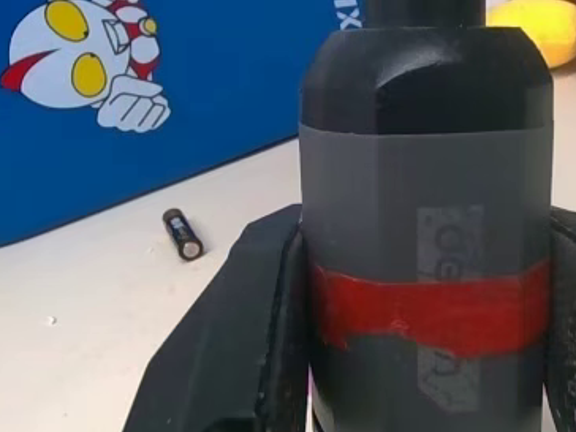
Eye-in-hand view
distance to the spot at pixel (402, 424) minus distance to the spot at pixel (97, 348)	-22 cm.
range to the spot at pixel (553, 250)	8 cm.
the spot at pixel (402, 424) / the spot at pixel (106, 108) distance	36 cm.
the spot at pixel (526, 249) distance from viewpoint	8 cm.
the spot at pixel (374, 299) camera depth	8 cm.
